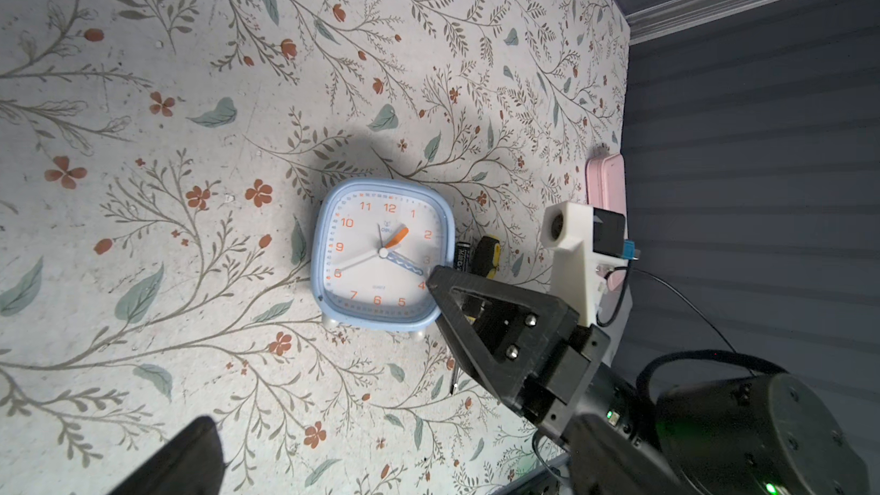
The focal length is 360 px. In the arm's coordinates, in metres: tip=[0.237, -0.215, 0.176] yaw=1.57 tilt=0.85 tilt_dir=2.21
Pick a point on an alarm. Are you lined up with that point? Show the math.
Alarm: at (387, 232)
Where the gripper would land if it went straight down: (210, 321)
Error right in the picture ≈ 0.087 m
Error up in the picture ≈ 0.048 m
Picture right, in the arm's axes = (cos(yaw), sin(yaw)) = (cos(1.57), sin(1.57)) = (0.001, 1.000)
Picture up, in the arm's axes = (-sin(yaw), cos(yaw)) = (-1.000, 0.001)
Move = error right × picture right + error up × picture up = 0.087 × (0.001, 1.000) + 0.048 × (-1.000, 0.001) = (-0.048, 0.087) m
Target = tip + move = (0.237, -0.215) + (-0.048, 0.087) = (0.189, -0.128) m
Distance to move = √((-0.048)² + 0.087²) = 0.099 m
Lined up (within 0.02 m)? 0.099 ≥ 0.02, so no
